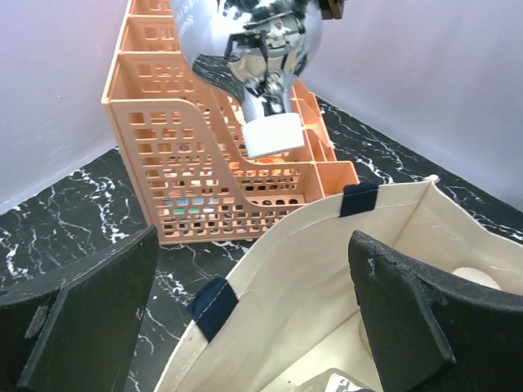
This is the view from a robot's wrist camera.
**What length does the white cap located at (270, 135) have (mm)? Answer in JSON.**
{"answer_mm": 30}

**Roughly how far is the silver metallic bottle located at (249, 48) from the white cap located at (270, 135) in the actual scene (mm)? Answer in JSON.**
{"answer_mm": 41}

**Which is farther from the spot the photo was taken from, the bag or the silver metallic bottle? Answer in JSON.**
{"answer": "bag"}

